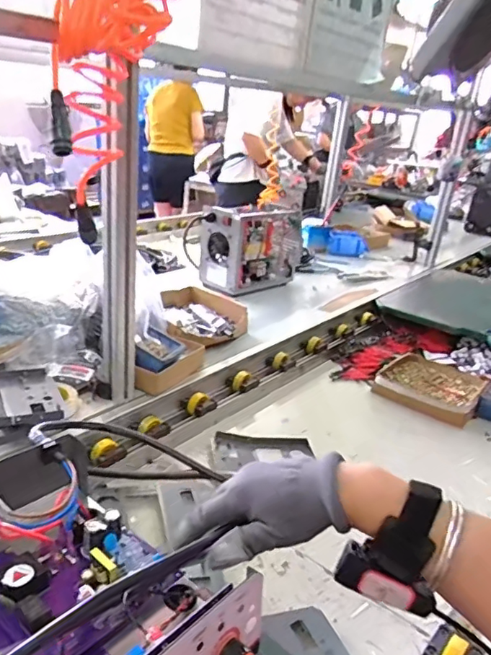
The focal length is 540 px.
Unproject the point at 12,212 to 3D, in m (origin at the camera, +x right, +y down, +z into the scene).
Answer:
(-0.939, -0.456, 2.134)

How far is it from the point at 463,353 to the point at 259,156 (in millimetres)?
1612

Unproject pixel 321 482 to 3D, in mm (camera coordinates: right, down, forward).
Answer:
(55, 114, 387)

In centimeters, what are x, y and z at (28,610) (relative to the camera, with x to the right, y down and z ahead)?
(-15.0, 19.6, 34.6)

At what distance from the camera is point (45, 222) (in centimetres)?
204.1

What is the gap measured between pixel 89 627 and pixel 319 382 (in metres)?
0.958

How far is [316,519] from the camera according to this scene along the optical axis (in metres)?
0.378

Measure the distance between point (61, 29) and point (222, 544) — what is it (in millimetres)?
541

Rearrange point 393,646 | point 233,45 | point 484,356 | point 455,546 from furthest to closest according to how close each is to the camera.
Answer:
point 484,356
point 233,45
point 393,646
point 455,546

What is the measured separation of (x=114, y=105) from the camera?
0.737m

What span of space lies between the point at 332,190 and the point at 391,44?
62.2 centimetres

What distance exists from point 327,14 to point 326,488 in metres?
0.942

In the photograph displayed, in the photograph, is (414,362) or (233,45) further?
(414,362)

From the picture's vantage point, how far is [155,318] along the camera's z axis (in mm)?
1101

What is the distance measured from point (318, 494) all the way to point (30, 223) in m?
1.948

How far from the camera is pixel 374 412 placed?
114.7 cm

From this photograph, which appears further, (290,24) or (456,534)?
(290,24)

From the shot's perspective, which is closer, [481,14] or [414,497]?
[414,497]

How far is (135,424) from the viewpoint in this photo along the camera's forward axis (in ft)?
2.989

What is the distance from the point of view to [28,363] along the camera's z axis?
0.929m

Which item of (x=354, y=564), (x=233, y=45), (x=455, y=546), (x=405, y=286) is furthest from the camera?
(x=405, y=286)

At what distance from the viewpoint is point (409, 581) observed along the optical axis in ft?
1.250

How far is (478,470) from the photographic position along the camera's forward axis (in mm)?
974
